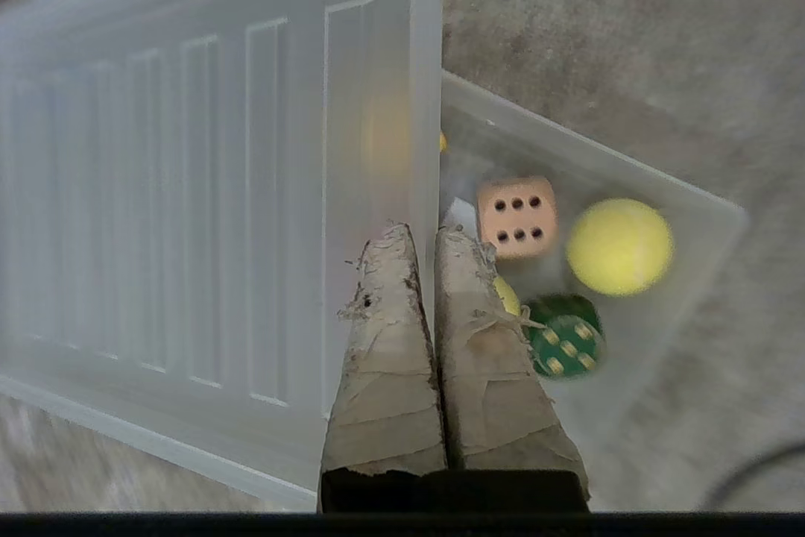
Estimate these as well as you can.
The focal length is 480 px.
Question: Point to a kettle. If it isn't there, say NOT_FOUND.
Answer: NOT_FOUND

